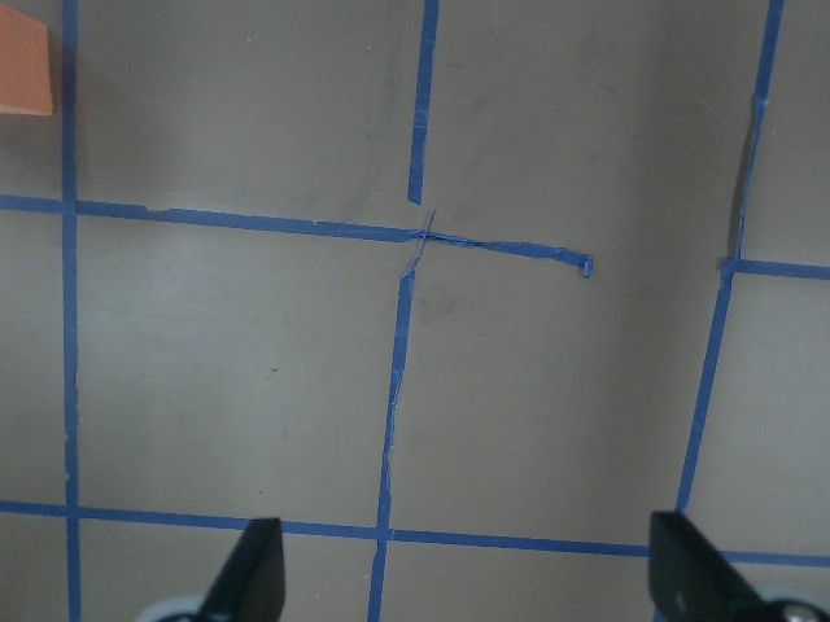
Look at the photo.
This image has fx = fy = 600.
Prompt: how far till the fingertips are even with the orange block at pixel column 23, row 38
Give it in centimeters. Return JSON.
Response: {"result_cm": 23.5}

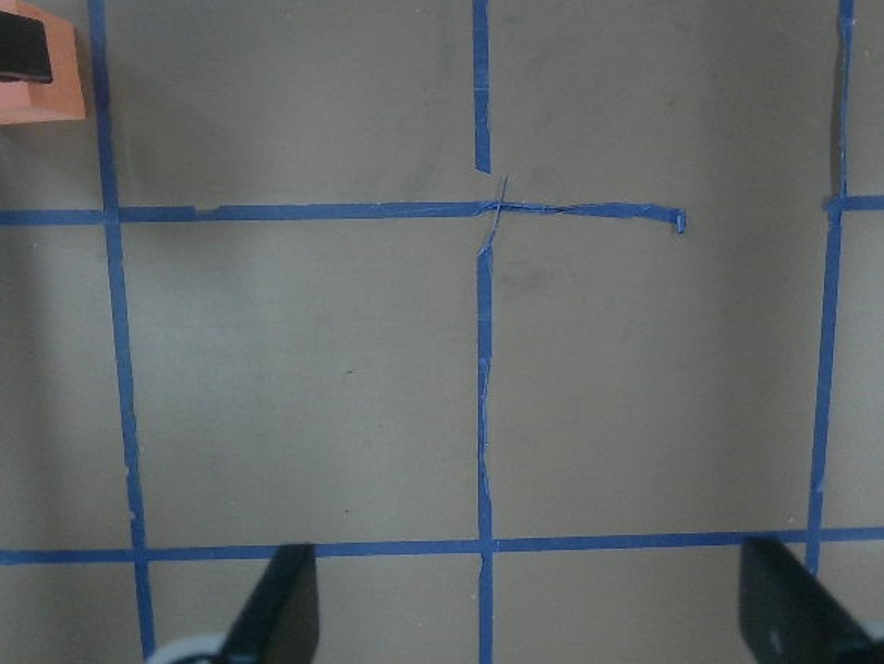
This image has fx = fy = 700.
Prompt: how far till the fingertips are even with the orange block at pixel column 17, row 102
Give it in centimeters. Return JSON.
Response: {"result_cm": 23.4}

